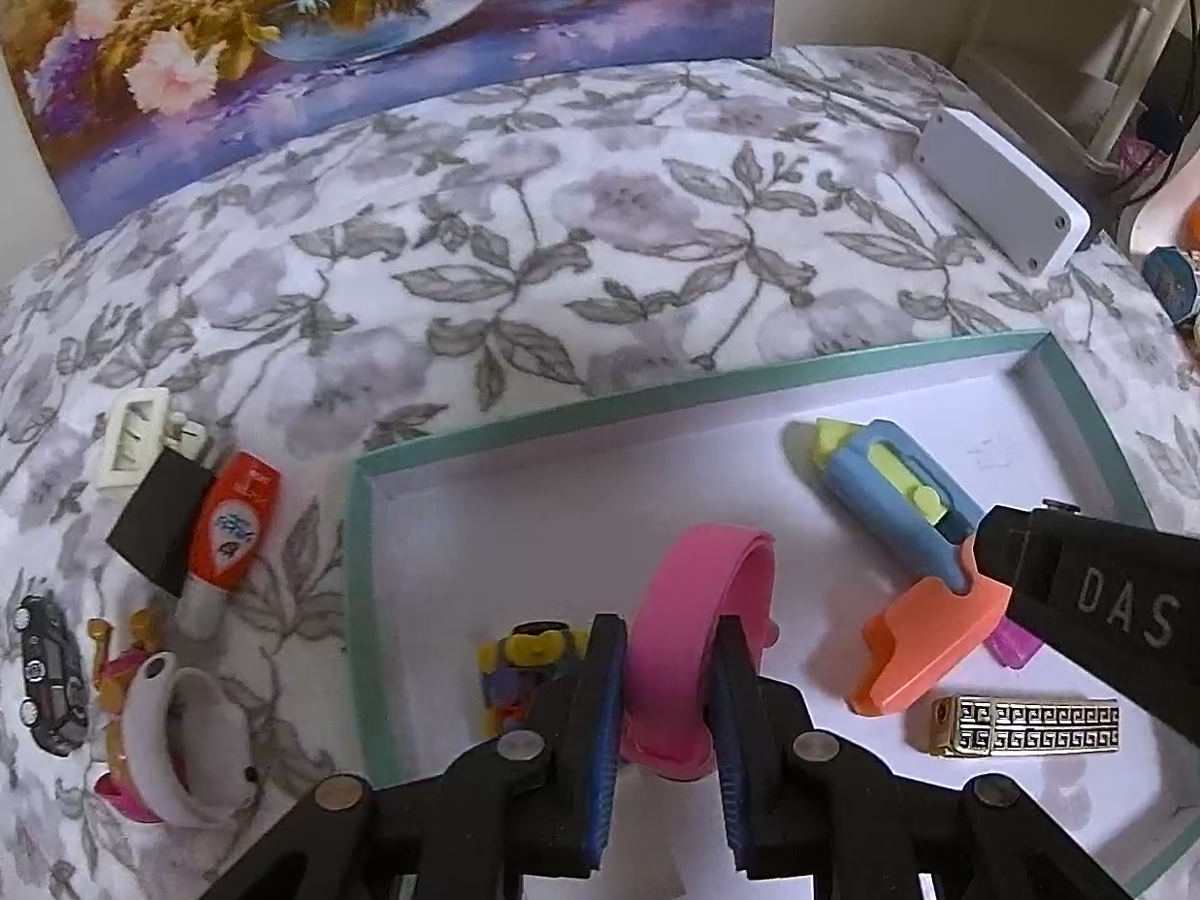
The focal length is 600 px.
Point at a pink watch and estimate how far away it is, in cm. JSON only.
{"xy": [716, 572], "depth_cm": 11.7}
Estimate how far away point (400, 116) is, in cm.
32.2
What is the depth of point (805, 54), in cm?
37.9
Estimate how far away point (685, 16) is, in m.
0.328
